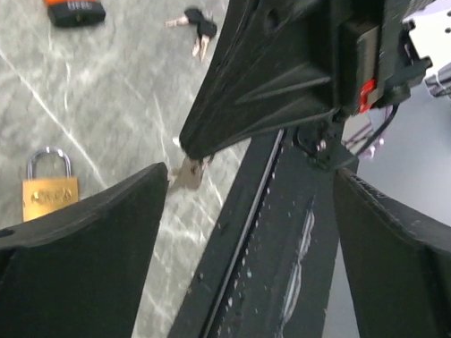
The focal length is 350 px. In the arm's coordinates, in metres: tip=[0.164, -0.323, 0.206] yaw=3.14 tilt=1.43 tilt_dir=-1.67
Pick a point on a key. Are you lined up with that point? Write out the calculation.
Key: pixel (207, 29)
Going straight down, the gripper lands at: (125, 247)
Gap right in the picture ≈ 0.039 m
Gap up in the picture ≈ 0.250 m
Picture right, in the arm's axes = (cos(yaw), sin(yaw)) = (cos(3.14), sin(3.14)) = (-1.000, 0.002)
Picture up, in the arm's axes = (-sin(yaw), cos(yaw)) = (-0.002, -1.000)
Move = gap right × picture right + gap up × picture up = 0.039 × (-1.000, 0.002) + 0.250 × (-0.002, -1.000) = (-0.040, -0.250) m
Goal = tip + move = (0.164, -0.323) + (-0.040, -0.250) = (0.124, -0.573) m
Length of the move = √((-0.040)² + (-0.250)²) = 0.253 m
Lined up (within 0.02 m)? 0.253 ≥ 0.02, so no
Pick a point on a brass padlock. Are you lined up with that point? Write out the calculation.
Brass padlock: pixel (46, 195)
Going straight down, the gripper lands at: (125, 247)
Gap right in the picture ≈ -0.068 m
Gap up in the picture ≈ 0.026 m
Picture right, in the arm's axes = (cos(yaw), sin(yaw)) = (cos(3.14), sin(3.14)) = (-1.000, 0.002)
Picture up, in the arm's axes = (-sin(yaw), cos(yaw)) = (-0.002, -1.000)
Move = gap right × picture right + gap up × picture up = -0.068 × (-1.000, 0.002) + 0.026 × (-0.002, -1.000) = (0.068, -0.026) m
Goal = tip + move = (0.164, -0.323) + (0.068, -0.026) = (0.232, -0.349) m
Length of the move = √(0.068² + (-0.026)²) = 0.073 m
Lined up (within 0.02 m)? 0.073 ≥ 0.02, so no
